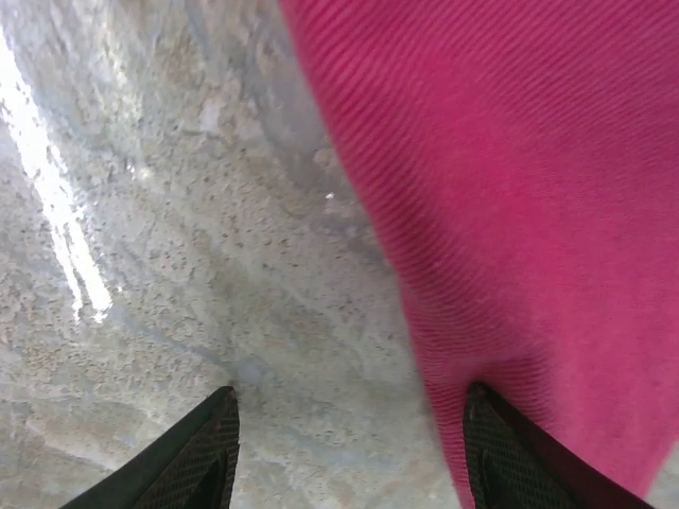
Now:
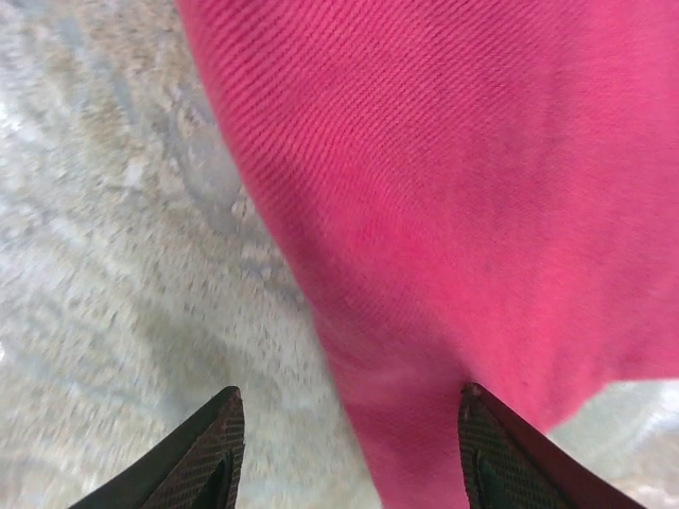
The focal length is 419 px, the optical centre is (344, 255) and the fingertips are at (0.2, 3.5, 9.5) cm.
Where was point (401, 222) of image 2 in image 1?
[512, 174]
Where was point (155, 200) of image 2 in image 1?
[232, 147]
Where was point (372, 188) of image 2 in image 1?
[480, 128]
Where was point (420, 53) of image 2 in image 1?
out of view
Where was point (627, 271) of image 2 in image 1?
out of view
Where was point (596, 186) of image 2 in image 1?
out of view
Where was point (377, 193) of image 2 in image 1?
[485, 135]
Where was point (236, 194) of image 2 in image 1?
[319, 141]
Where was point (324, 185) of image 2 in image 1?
[418, 120]
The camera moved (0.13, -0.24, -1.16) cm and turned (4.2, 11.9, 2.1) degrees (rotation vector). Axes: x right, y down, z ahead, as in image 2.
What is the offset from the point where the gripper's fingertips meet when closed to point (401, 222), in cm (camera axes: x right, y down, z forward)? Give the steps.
In image 1: (512, 174)
Lens distortion: small
With the camera's turn undone = (512, 174) rotated by (-4.2, -11.9, -2.1) degrees = (414, 205)
Disparity in y = 205 − 222 = -17 px
Pixels from centre = 205 − 255 = -50 px
Depth = (focal length × move down − pixels from centre × move ahead) / disparity = (419 × (-0.24) − (-50) × (-1.16)) / (-17) = (-100.56 − 58) / (-17) = -158.56 / (-17) = 9.3 cm
Right of the camera = (x − centre x) × depth / focal length = (401 − 344) × 9.3 / 419 = 1.3 cm
Down from the camera = (y − centre y) × depth / focal length = (222 − 255) × 9.3 / 419 = -0.7 cm
From the fingertips = (right, down, depth) − fingertips = (1.3, -0.7, 9.3) − (0.2, 3.5, 9.5) = (1.1, -4.2, -0.2) cm
Would the fingertips close on that exact spot? no
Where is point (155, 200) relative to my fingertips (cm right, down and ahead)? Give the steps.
In image 1: (232, 147)
Lens distortion: small
With the camera's turn undone = (232, 147) rotated by (-4.2, -11.9, -2.1) degrees = (131, 178)
Disparity in x = 131 − 155 = -24 px
Pixels from centre = 131 − 344 = -213 px
Depth = (focal length × move right − pixels from centre × move ahead) / disparity = (419 × 0.13 − (-213) × (-1.16)) / (-24) = (54.47 − 247.08) / (-24) = -192.61 / (-24) = 8.0 cm
Right of the camera = (x − centre x) × depth / focal length = (155 − 344) × 8.0 / 419 = -3.6 cm
Down from the camera = (y − centre y) × depth / focal length = (200 − 255) × 8.0 / 419 = -1.1 cm
From the fingertips = (right, down, depth) − fingertips = (-3.6, -1.1, 8.0) − (0.2, 3.5, 9.5) = (-3.8, -4.6, -1.5) cm
Would the fingertips close on that exact spot? no
